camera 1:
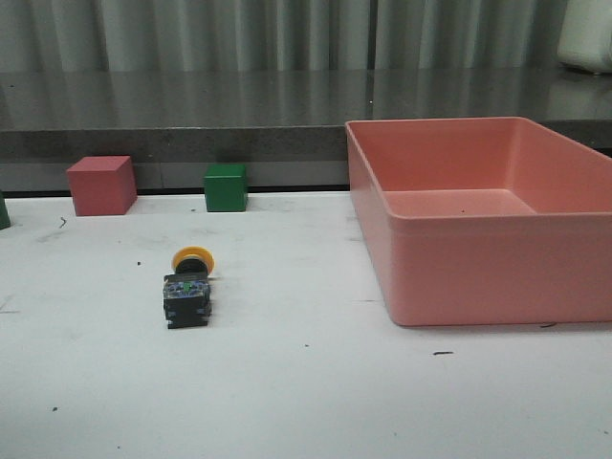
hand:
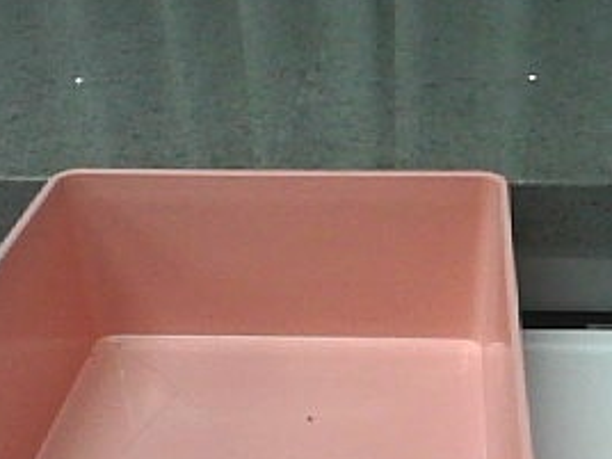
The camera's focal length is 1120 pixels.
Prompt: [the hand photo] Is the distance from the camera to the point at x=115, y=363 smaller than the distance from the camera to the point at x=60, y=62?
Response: yes

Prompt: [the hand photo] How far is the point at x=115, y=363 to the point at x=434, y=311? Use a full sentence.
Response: A string stretched from the point at x=115, y=363 to the point at x=434, y=311 would measure 178 millimetres.

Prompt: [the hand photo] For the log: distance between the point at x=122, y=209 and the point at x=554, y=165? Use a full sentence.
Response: A straight line from the point at x=122, y=209 to the point at x=554, y=165 would be 236 millimetres long.

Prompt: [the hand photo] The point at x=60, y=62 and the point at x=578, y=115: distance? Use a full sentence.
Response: In the real scene, the point at x=60, y=62 and the point at x=578, y=115 are separated by 354 millimetres, point to point.

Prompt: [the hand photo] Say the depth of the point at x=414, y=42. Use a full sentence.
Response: The distance between the camera and the point at x=414, y=42 comes out to 812 millimetres.

